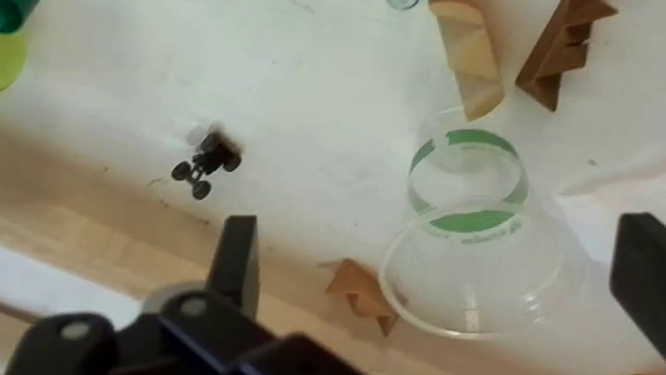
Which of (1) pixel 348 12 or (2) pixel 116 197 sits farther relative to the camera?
(2) pixel 116 197

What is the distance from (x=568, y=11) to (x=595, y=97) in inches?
2.64

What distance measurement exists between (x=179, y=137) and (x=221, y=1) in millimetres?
101

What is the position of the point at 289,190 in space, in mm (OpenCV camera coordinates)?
(-29, 2, 437)

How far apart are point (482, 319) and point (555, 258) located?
0.272 feet

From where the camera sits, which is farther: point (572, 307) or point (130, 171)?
point (572, 307)

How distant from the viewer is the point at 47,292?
0.407m

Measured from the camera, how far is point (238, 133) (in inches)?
16.08

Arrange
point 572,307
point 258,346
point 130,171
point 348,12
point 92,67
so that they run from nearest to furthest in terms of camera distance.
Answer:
point 258,346 → point 348,12 → point 92,67 → point 130,171 → point 572,307

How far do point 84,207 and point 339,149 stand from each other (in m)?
0.185

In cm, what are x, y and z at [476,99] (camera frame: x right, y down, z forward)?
(7.7, -4.8, 35.8)

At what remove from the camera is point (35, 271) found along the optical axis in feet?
1.294

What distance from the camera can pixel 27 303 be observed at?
16.41 inches

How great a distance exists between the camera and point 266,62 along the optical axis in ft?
1.224

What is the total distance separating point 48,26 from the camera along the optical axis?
367 mm

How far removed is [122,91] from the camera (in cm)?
39.3

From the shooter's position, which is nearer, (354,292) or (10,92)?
(10,92)

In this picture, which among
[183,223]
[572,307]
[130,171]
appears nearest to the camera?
[130,171]

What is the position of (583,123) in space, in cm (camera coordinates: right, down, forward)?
(14.4, -3.7, 38.4)

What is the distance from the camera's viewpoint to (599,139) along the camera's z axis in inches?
15.40

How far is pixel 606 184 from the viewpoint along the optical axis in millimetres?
410

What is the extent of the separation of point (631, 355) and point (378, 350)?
195mm

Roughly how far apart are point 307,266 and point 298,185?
79 millimetres
